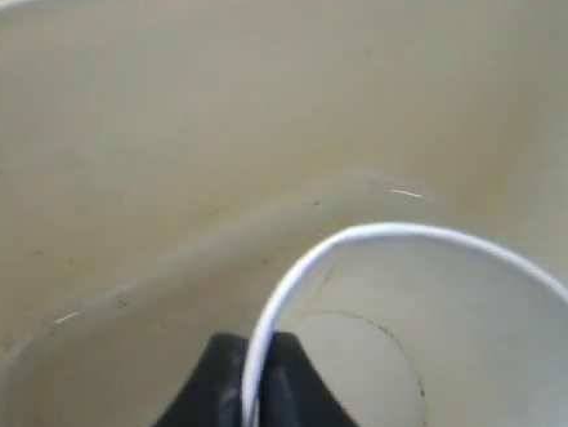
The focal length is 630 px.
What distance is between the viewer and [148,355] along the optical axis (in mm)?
238

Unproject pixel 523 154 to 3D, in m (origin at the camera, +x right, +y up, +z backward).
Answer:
(0.097, 0.024, -0.262)

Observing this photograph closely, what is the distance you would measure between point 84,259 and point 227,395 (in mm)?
149

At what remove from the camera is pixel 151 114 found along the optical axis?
0.18 meters

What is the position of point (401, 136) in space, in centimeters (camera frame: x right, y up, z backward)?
(4.8, 3.2, -26.2)

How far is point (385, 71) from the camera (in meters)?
0.23

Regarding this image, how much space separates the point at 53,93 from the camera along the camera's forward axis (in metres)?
0.15

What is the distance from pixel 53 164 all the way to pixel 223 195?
8.1 cm

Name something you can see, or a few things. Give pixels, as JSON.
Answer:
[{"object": "white paper cup", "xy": [518, 354]}]

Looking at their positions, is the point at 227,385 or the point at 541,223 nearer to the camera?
the point at 227,385

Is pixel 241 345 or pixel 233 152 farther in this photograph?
pixel 233 152

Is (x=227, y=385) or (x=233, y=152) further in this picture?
(x=233, y=152)

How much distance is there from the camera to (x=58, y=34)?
0.460 feet

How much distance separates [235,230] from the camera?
0.27 metres

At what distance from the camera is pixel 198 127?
197 millimetres

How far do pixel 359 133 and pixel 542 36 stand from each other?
0.235ft

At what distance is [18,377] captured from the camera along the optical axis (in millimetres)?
226

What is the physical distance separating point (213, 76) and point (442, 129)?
0.389 feet
